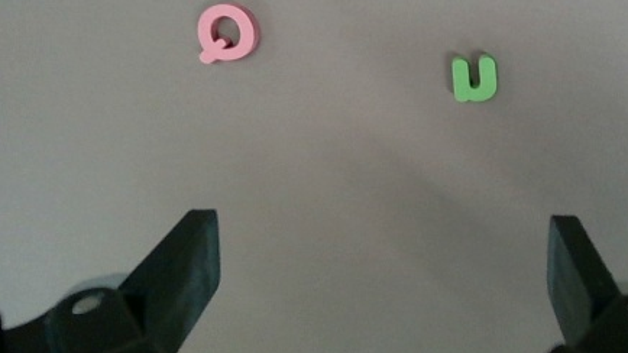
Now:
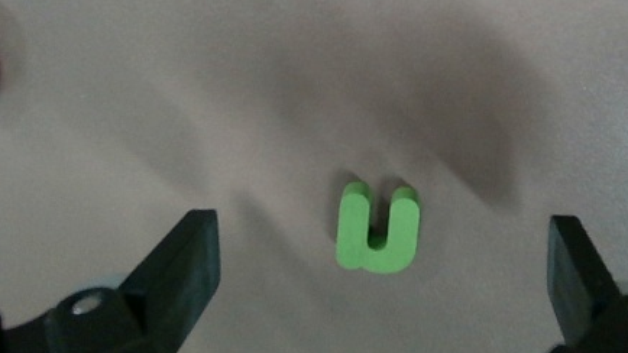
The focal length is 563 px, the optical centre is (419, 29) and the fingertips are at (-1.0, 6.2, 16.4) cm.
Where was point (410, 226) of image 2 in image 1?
[491, 72]
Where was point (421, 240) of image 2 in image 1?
[499, 78]
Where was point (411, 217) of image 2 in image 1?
[491, 67]
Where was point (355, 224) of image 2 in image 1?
[462, 76]
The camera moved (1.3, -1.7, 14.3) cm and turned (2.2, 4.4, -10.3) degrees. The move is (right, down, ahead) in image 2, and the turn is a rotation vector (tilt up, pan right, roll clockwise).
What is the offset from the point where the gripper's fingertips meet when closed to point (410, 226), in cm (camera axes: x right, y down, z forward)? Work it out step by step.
Same point in image 1: (491, 72)
Lens distortion: small
Corrected for the turn = (491, 72) rotated by (-2.2, -4.4, 10.3) degrees = (437, 102)
Disparity in y = 102 − 226 = -124 px
Pixels from centre = 102 − 29 = 73 px
Depth = (focal length × move down − pixels from centre × move ahead) ÷ disparity = (563 × (-1.7) − 73 × 14.3) ÷ (-124) = (-957.1 − 1043.9) ÷ (-124) = -2001 ÷ (-124) = 16.1 cm
Right of the camera = (x − centre x) × depth ÷ focal length = (410 − 419) × 16.1 ÷ 563 = -0.3 cm
Down from the camera = (y − centre y) × depth ÷ focal length = (226 − 29) × 16.1 ÷ 563 = 5.6 cm
Offset = (right, down, depth) − fingertips = (-0.3, 5.6, 16.1) − (-1.0, 6.2, 16.4) = (0.7, -0.6, -0.3) cm
Between the fingers? yes
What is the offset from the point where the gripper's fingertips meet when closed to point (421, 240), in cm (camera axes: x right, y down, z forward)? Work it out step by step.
Same point in image 1: (499, 78)
Lens distortion: small
Corrected for the turn = (499, 78) rotated by (-2.2, -4.4, 10.3) degrees = (444, 109)
Disparity in y = 109 − 240 = -131 px
Pixels from centre = 109 − 29 = 80 px
Depth = (focal length × move down − pixels from centre × move ahead) ÷ disparity = (563 × (-1.7) − 80 × 14.3) ÷ (-131) = (-957.1 − 1144) ÷ (-131) = -2101.1 ÷ (-131) = 16.0 cm
Right of the camera = (x − centre x) × depth ÷ focal length = (421 − 419) × 16.0 ÷ 563 = 0.1 cm
Down from the camera = (y − centre y) × depth ÷ focal length = (240 − 29) × 16.0 ÷ 563 = 6.0 cm
Offset = (right, down, depth) − fingertips = (0.1, 6.0, 16.0) − (-1.0, 6.2, 16.4) = (1.1, -0.2, -0.4) cm
Between the fingers? yes
